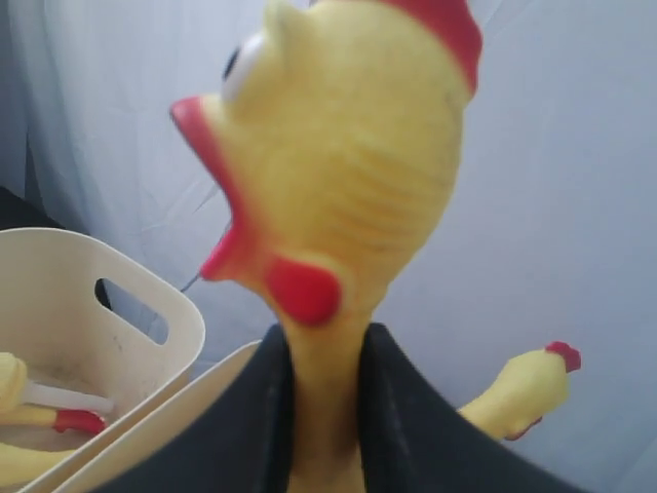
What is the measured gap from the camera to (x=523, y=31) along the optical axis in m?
0.354

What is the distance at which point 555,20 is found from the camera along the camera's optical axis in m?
0.343

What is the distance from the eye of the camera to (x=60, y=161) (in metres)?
0.851

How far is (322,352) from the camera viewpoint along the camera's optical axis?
0.095m

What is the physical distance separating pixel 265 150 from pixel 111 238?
63.6cm

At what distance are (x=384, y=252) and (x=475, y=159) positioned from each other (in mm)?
324

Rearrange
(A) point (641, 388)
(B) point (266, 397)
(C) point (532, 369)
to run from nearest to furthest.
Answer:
(B) point (266, 397)
(C) point (532, 369)
(A) point (641, 388)

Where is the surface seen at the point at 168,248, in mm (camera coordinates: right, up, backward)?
(-189, -27, -608)

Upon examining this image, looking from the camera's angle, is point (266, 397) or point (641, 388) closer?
point (266, 397)

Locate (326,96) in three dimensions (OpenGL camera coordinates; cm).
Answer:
(0.0, 2.1, -8.2)

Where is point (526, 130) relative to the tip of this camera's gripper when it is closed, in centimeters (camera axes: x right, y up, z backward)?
(14.6, 10.0, -25.0)

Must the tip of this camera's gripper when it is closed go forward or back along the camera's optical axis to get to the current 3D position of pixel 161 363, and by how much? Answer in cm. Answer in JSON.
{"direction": "forward", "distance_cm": 26.1}

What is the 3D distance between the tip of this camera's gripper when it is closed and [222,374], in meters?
0.221

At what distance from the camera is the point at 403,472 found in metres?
0.062

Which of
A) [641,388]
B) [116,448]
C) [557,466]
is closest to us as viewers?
[116,448]

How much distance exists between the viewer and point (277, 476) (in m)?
0.079

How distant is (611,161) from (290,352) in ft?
1.073

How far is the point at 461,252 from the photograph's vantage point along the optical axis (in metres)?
0.421

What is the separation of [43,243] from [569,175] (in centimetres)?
39.6

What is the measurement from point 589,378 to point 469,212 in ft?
0.516

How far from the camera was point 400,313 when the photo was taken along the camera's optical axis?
469 mm

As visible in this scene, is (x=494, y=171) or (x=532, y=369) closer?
(x=532, y=369)

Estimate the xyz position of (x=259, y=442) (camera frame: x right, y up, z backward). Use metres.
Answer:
(-0.009, -0.030, -0.071)

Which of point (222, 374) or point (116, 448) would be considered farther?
point (222, 374)

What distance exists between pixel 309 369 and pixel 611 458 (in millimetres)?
414

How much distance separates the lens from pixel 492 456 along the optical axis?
6.6cm

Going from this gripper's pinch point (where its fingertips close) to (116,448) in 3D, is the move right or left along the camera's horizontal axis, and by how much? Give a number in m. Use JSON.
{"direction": "left", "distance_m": 0.102}
